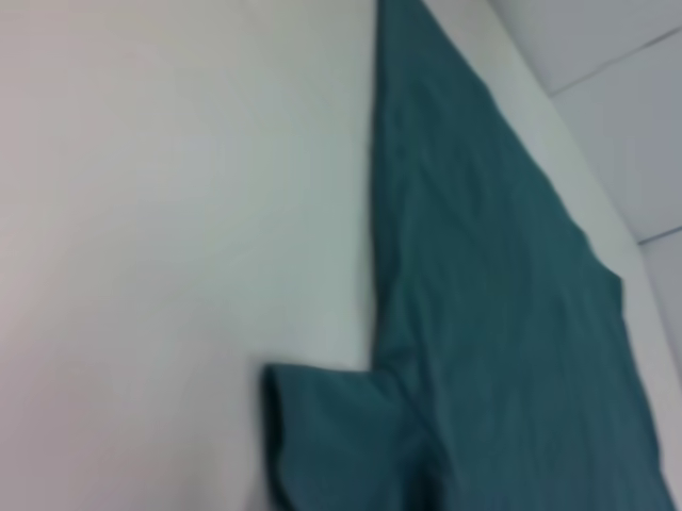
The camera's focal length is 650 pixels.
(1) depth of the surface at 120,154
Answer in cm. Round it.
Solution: approx. 21 cm
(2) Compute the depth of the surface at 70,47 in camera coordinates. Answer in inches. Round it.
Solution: approx. 8 in
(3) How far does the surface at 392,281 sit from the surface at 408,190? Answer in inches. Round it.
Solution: approx. 3 in
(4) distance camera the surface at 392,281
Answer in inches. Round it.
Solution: approx. 13 in
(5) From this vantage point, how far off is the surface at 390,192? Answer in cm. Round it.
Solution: approx. 37 cm
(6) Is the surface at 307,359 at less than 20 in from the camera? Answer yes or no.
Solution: yes
